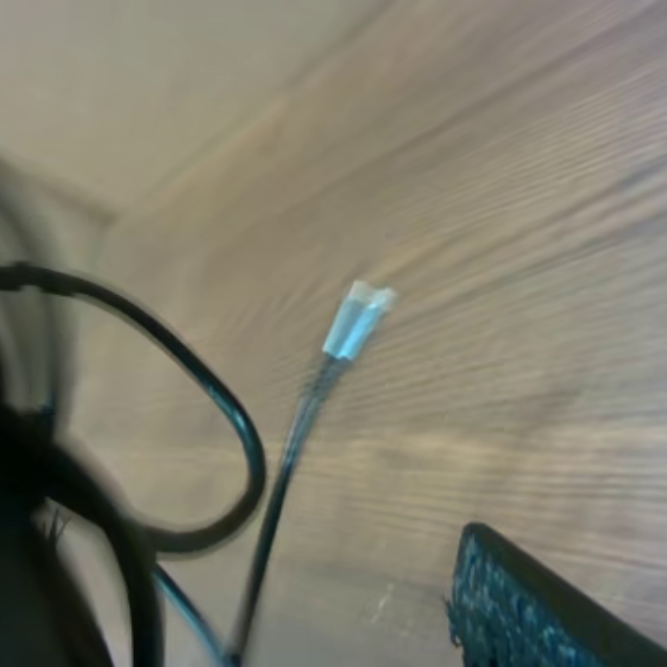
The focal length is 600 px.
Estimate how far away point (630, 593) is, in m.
0.220
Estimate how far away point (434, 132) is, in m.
0.402
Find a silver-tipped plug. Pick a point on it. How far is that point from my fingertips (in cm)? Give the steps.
Where the fingertips would meet: at (260, 551), depth ~ 9.5 cm
Silver-tipped plug: at (367, 302), depth ~ 39.9 cm
Ahead = object depth - fingertip depth = 39.9 - 9.5 = 30.4 cm
Right of the fingertips ~ 7.0 cm
Down from the fingertips ~ -5.3 cm
Total distance = sqrt(ahead**2 + right**2 + down**2) = sqrt(30.4**2 + 7.0**2 + (-5.3)**2) = 31.6 cm
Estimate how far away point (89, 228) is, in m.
1.011
